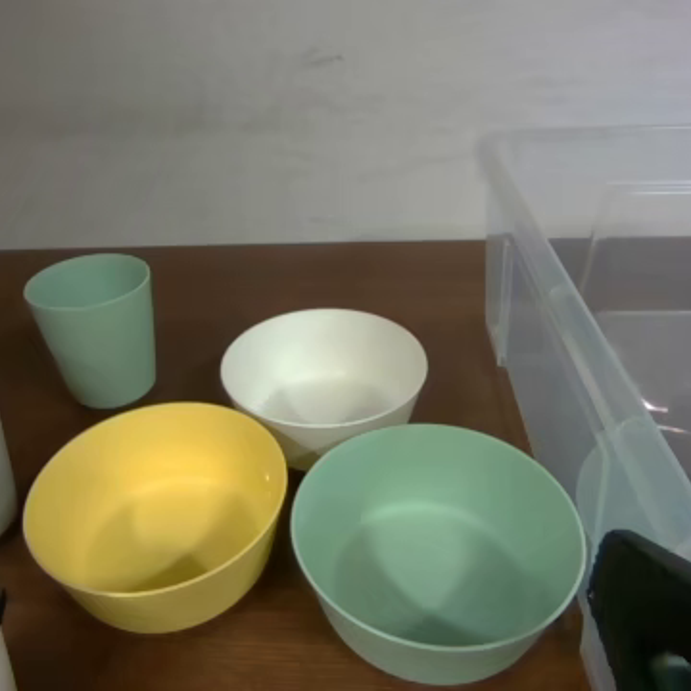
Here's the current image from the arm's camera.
Query: 8 cm of clearance, enough for the yellow bowl? (Y/N)
Result: N.
